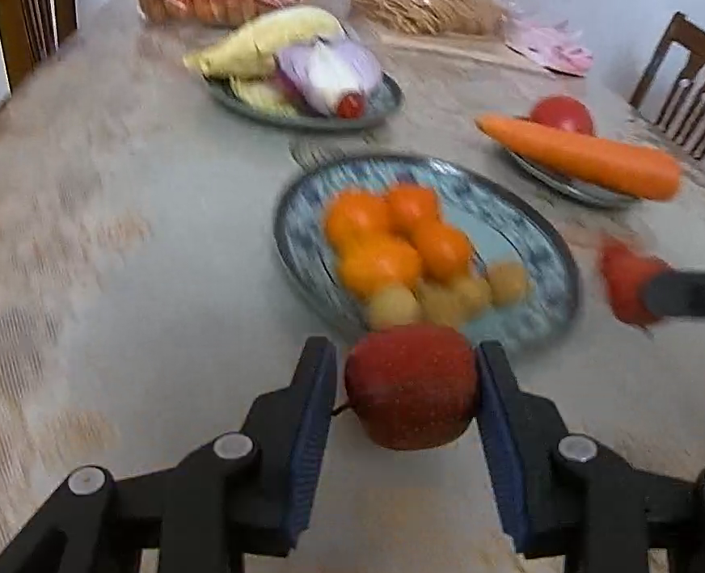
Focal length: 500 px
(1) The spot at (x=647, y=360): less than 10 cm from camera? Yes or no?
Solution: No
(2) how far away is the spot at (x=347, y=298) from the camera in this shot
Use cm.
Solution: Estimated at 23.8 cm.
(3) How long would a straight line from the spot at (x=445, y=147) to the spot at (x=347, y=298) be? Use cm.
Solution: Approximately 21.7 cm.
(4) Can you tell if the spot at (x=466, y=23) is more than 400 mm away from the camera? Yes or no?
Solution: Yes
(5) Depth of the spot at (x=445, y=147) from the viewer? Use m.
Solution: Roughly 0.399 m from the viewpoint.
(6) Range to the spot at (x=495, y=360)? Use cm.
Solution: About 10.7 cm.
